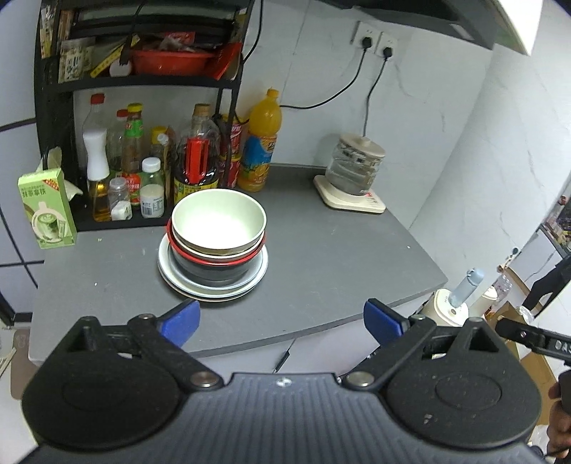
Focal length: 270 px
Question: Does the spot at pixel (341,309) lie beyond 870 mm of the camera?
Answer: no

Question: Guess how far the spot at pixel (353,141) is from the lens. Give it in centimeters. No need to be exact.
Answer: 70 cm

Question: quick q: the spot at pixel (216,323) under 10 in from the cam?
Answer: no

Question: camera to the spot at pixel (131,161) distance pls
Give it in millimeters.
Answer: 477 mm

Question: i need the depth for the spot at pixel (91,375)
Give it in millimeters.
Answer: 50 mm

